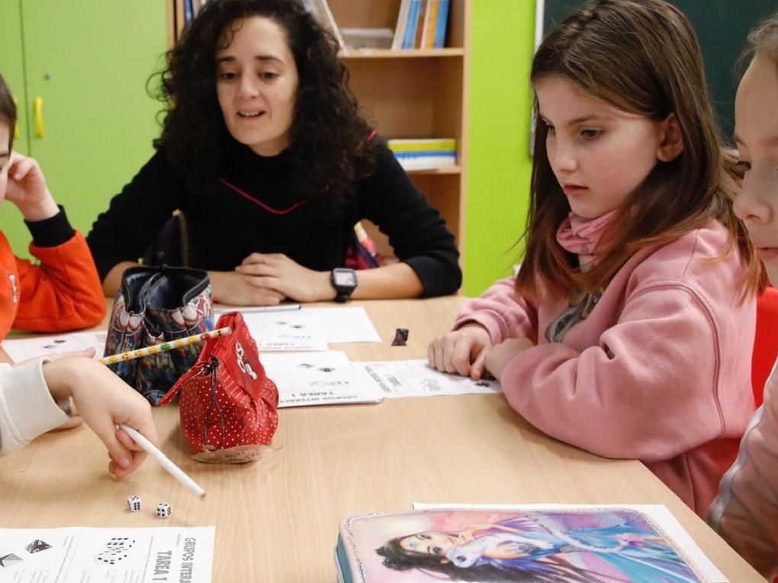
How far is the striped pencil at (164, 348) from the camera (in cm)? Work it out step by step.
Opposite edges: (101, 363), (231, 330)
Physical size across the view: about 18.0 cm
Size in pixels = sqrt((231 - 101)^2 + (363 - 330)^2) = 134 px
Focal length: about 970 px
Depth = focal length * physical size / size in pixels = 970 * 18.0 / 134 = 130.3 cm
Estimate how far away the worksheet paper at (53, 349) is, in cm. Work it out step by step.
Opposite edges: (2, 349), (106, 340)
Physical size across the view: about 18.8 cm
Size in pixels = sqrt((106 - 2)^2 + (349 - 340)^2) = 104 px
Depth = focal length * physical size / size in pixels = 970 * 18.8 / 104 = 175.3 cm
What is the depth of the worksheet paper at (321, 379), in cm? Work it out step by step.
Opposite edges: (261, 355), (382, 400)
Physical size across the view: about 20.1 cm
Size in pixels = sqrt((382 - 261)^2 + (400 - 355)^2) = 129 px
Depth = focal length * physical size / size in pixels = 970 * 20.1 / 129 = 151.1 cm
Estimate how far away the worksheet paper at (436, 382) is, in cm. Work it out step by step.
Opposite edges: (354, 366), (499, 389)
Physical size across the view: about 23.1 cm
Size in pixels = sqrt((499 - 354)^2 + (389 - 366)^2) = 147 px
Depth = focal length * physical size / size in pixels = 970 * 23.1 / 147 = 152.4 cm
